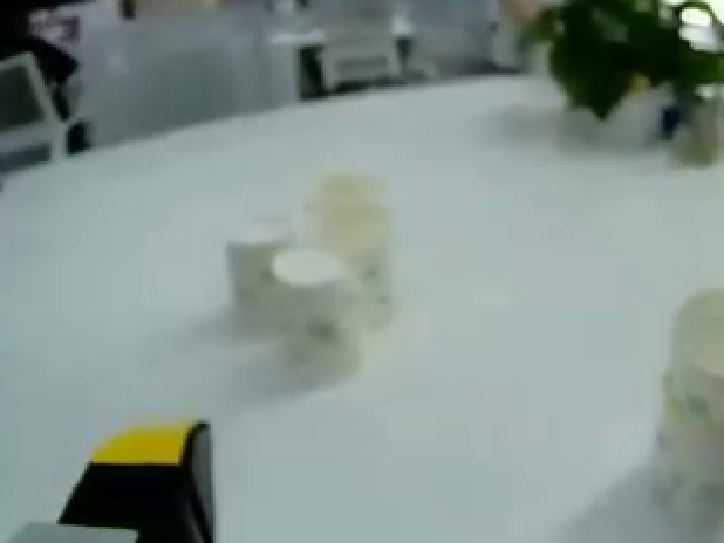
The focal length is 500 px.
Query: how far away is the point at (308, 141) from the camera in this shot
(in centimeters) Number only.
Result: 87.4
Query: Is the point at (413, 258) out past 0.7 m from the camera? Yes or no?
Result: no
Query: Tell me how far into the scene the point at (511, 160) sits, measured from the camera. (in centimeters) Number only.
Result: 72.0
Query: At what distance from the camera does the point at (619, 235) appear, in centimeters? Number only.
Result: 49.8
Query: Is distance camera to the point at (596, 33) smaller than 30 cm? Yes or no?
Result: no
